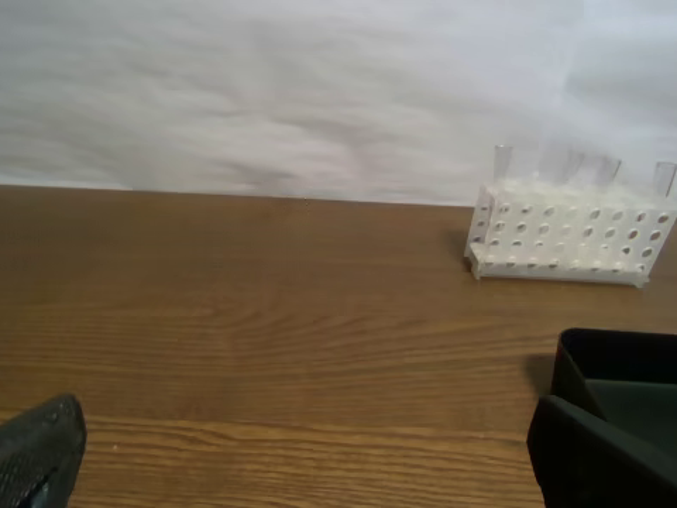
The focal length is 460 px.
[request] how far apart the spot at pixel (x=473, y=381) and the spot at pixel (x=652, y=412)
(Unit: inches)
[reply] 4.9 in
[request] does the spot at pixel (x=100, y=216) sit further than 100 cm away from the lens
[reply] nope
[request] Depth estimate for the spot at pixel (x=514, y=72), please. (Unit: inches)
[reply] 22.2 in
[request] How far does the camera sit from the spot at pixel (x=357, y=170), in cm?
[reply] 62.1 cm
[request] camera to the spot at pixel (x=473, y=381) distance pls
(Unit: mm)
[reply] 360 mm
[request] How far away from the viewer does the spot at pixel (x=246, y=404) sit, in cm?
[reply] 32.1 cm
